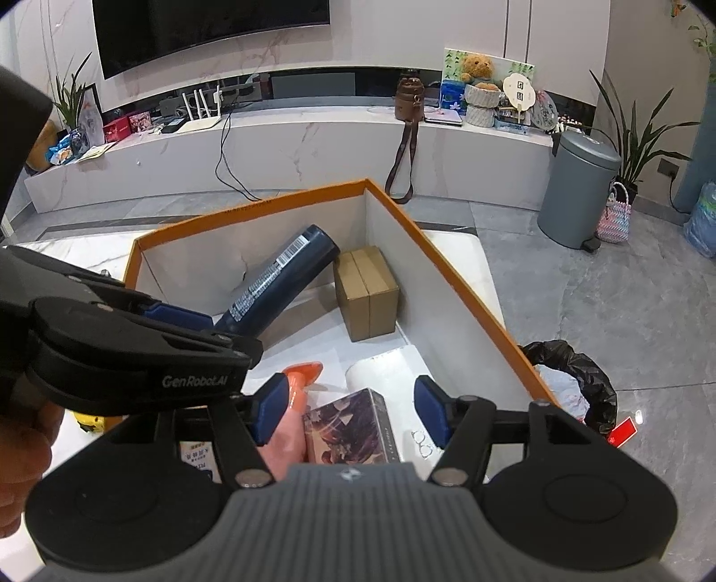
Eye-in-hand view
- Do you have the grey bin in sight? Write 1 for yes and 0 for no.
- 1
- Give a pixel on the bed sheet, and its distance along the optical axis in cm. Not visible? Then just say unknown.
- unknown
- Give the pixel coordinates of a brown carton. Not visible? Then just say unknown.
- [367, 296]
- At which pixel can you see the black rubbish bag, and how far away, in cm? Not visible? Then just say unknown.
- [573, 381], 40.2 cm
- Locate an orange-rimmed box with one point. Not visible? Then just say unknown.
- [445, 270]
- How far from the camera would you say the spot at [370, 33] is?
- 102.3 cm
